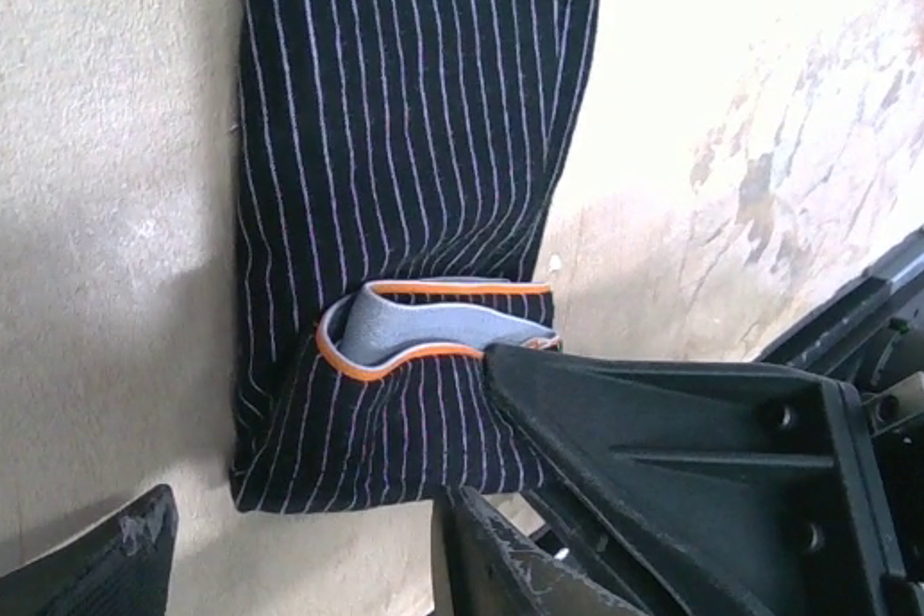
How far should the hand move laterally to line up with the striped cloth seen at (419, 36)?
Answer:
right 2.0 centimetres
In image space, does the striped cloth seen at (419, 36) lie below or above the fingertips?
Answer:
above
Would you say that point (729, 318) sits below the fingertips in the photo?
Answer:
no
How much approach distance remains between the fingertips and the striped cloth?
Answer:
7.4 centimetres
